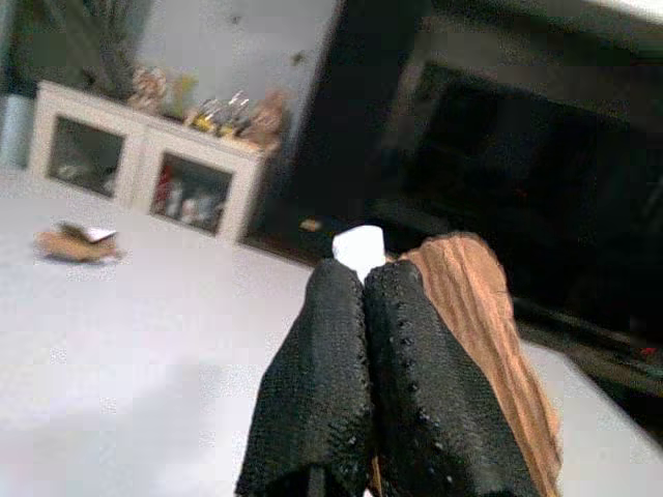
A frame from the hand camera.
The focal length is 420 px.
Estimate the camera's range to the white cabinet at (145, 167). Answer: It's about 48.9 inches away.
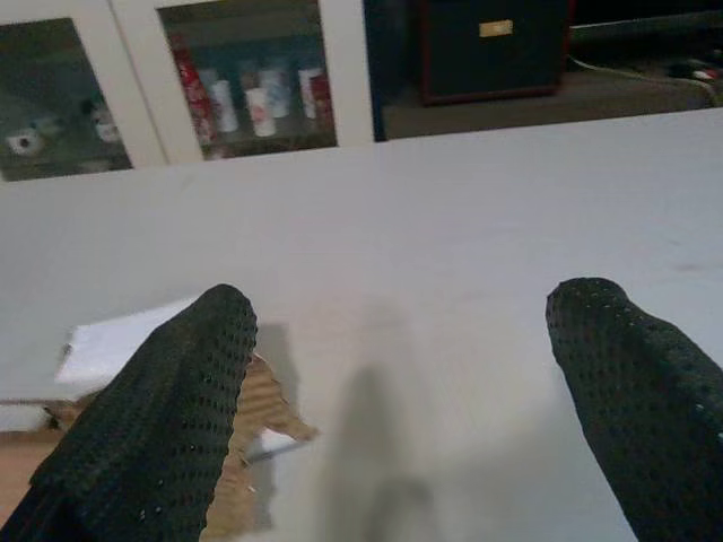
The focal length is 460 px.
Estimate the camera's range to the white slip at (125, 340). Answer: It's about 7.5 inches away.
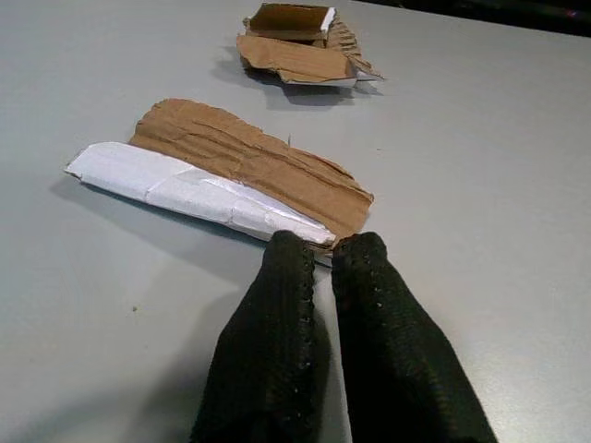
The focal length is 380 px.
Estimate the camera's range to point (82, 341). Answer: It's about 3.8 inches away.
